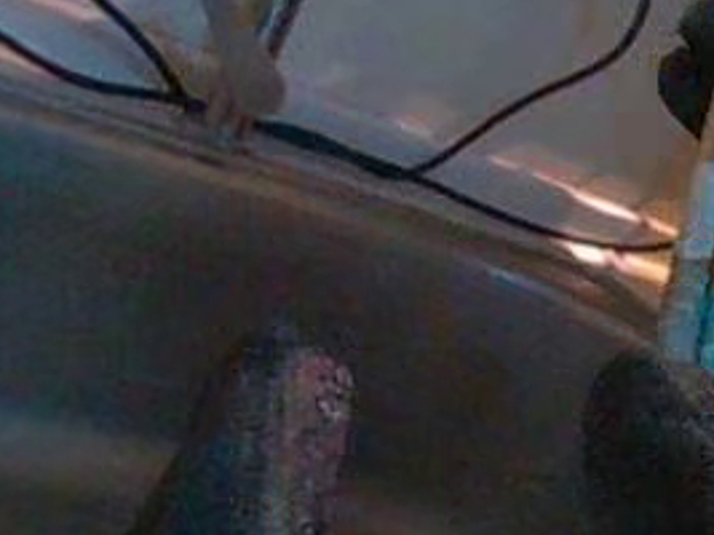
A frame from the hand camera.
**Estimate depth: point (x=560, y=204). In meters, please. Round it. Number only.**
0.73

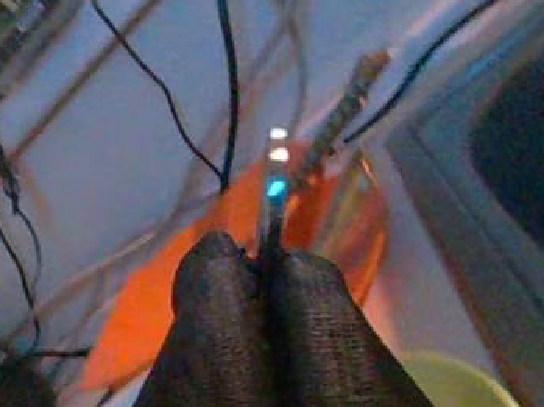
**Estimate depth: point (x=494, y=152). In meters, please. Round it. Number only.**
0.41

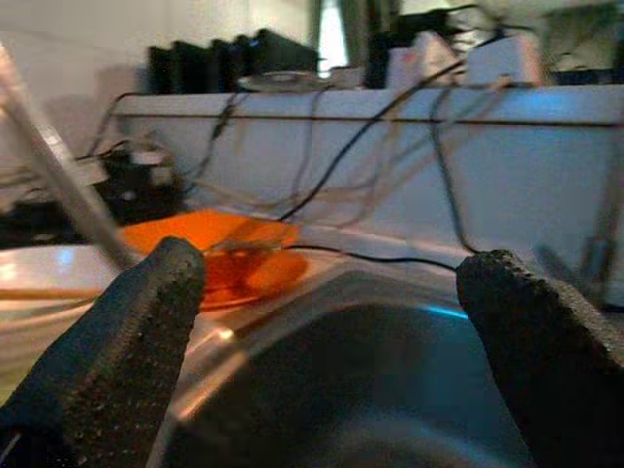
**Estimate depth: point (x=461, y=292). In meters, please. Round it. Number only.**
0.10

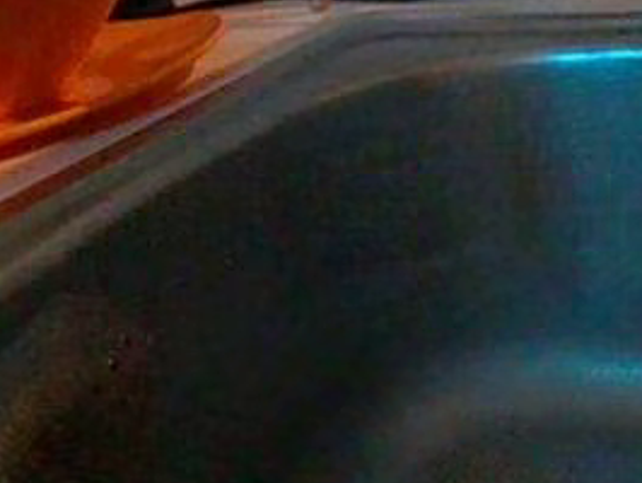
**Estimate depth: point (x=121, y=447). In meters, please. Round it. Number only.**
0.09

